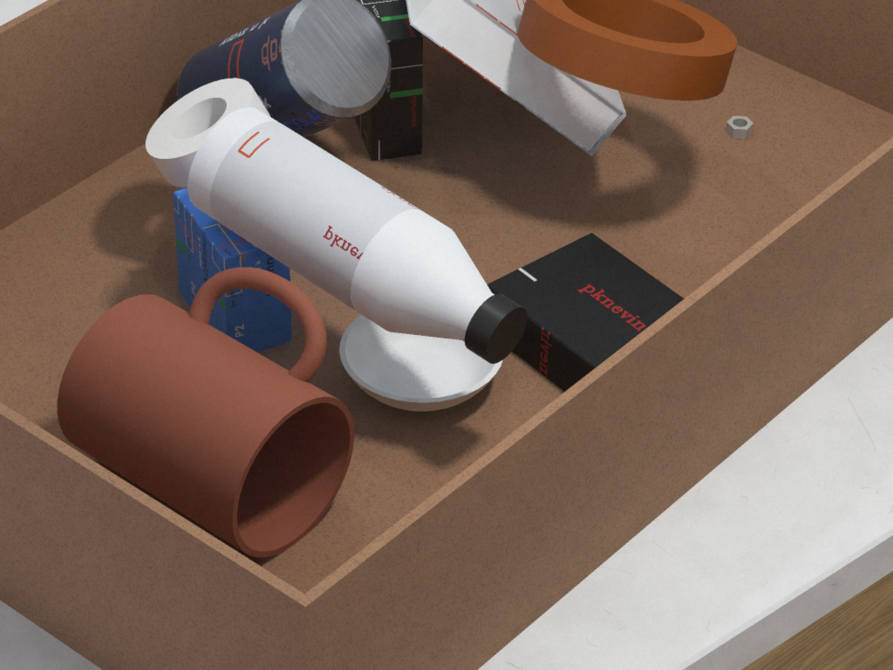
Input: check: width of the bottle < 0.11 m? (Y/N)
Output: Y
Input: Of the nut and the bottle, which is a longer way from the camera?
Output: It would be the nut.
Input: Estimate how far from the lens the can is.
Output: Its depth is about 1.4 m.
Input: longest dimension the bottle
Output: It's 0.2 m long.
